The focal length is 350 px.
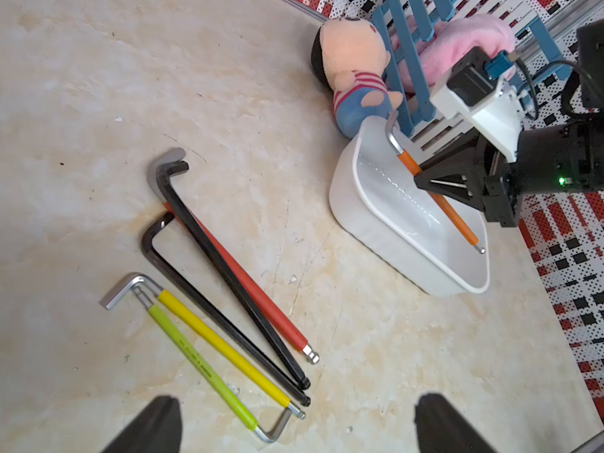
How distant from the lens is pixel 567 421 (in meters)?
0.574

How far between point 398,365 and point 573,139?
0.270m

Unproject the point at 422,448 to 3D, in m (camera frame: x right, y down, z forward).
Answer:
(0.032, 0.055, 0.094)

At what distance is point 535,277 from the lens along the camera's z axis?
73.0 centimetres

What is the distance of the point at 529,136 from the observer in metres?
0.320

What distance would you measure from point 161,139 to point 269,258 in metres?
0.155

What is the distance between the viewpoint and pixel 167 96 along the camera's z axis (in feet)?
1.191

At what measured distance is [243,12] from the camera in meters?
0.507

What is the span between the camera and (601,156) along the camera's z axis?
28.1cm

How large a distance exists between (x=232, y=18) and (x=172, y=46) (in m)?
0.132

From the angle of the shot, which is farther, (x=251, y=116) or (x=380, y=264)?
(x=380, y=264)

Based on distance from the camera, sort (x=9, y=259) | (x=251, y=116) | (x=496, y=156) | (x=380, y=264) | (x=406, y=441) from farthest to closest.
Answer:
1. (x=380, y=264)
2. (x=251, y=116)
3. (x=406, y=441)
4. (x=496, y=156)
5. (x=9, y=259)

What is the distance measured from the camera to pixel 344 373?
35.6 centimetres

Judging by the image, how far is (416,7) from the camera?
58.1 centimetres

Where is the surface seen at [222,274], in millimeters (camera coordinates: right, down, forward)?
(-71, 40, 309)

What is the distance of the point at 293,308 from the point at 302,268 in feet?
0.146

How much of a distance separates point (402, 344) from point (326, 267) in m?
0.131

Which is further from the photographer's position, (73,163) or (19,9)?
(19,9)

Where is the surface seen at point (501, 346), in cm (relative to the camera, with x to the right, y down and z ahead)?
(30.7, 17.3, 54.7)

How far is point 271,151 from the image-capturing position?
421 millimetres

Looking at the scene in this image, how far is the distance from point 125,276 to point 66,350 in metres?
0.061

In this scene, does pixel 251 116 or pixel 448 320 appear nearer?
pixel 251 116

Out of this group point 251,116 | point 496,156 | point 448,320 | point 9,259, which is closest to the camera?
point 9,259
